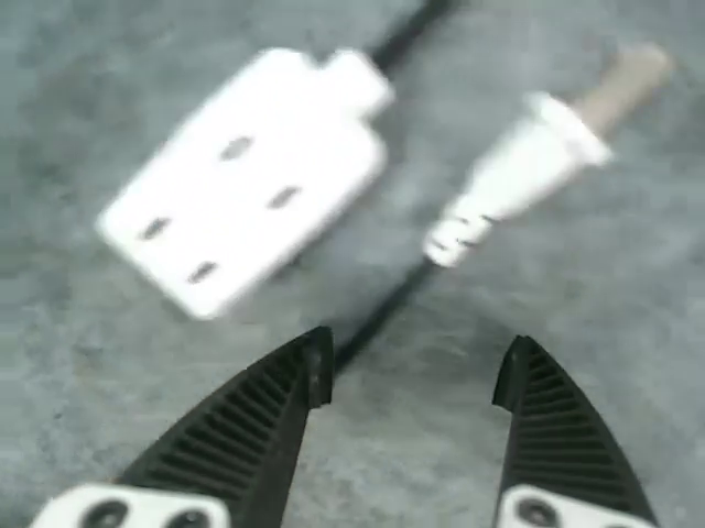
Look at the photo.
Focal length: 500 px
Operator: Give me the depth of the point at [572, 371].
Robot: 0.127m
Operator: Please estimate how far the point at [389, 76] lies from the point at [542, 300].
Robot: 0.063m
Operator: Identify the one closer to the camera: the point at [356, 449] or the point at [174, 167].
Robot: the point at [174, 167]
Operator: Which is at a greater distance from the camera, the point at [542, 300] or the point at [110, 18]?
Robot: the point at [542, 300]
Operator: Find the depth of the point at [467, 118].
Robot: 0.104m
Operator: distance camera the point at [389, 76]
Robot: 0.101m
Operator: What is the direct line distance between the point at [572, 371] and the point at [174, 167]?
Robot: 0.105m
